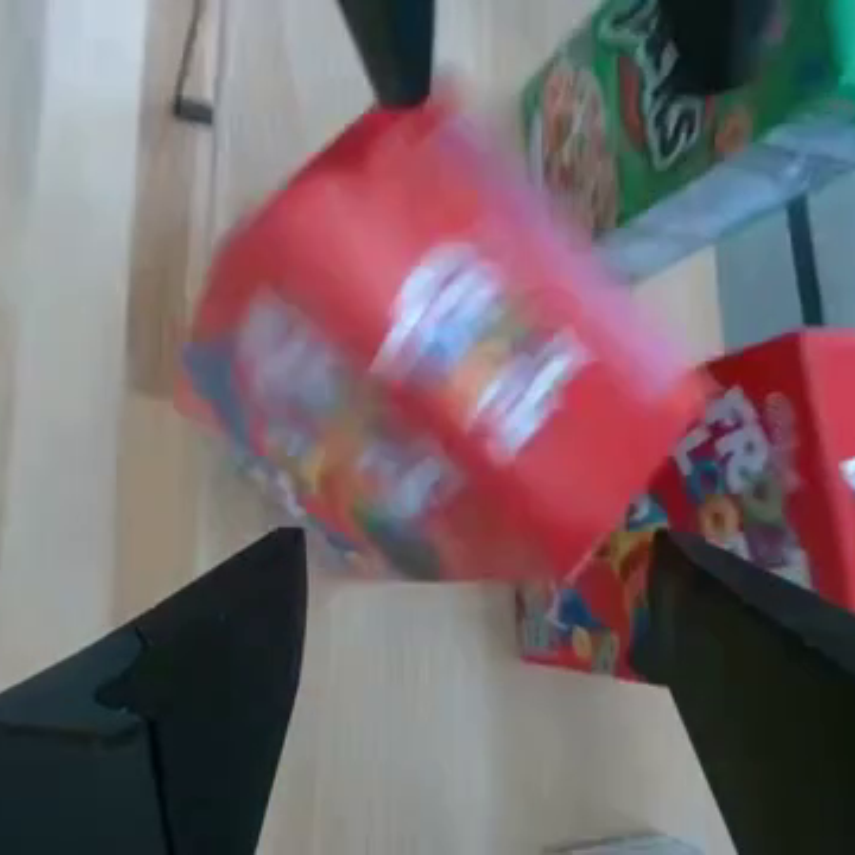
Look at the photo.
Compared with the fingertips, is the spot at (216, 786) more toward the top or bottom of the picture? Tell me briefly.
The spot at (216, 786) is closer to the bottom edge than the fingertips.

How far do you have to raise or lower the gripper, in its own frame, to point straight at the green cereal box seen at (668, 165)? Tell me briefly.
Move the gripper 51 millimetres up.

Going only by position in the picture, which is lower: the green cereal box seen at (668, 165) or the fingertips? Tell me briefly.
The fingertips are lower in the picture.

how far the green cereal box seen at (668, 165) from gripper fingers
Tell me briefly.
I estimate 149 millimetres.

